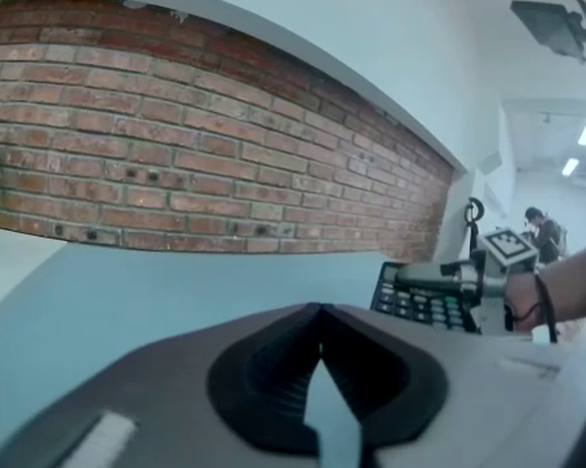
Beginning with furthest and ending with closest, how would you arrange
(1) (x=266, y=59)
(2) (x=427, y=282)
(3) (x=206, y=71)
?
(1) (x=266, y=59), (3) (x=206, y=71), (2) (x=427, y=282)

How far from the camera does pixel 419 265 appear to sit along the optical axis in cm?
24.0

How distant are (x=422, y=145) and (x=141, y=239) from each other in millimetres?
1382

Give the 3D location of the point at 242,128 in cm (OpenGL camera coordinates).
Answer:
(-15.4, 30.3, -52.6)

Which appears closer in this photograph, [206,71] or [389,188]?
[206,71]

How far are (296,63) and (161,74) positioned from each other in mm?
419

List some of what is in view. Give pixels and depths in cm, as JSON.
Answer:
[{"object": "calculator", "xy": [428, 304], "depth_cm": 21.3}]

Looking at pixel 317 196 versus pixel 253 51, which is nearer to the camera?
pixel 253 51

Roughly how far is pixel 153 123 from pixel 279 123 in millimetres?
365

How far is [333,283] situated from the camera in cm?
60.2

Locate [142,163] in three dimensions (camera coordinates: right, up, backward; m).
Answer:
(-0.396, 0.171, -0.440)

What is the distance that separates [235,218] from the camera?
0.60 meters

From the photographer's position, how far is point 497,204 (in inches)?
87.67

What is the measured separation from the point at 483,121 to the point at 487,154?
29.5 centimetres

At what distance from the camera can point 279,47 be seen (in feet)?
1.44

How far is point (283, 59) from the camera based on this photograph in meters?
0.50

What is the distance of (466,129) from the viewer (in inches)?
38.07

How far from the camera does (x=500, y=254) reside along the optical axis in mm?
168
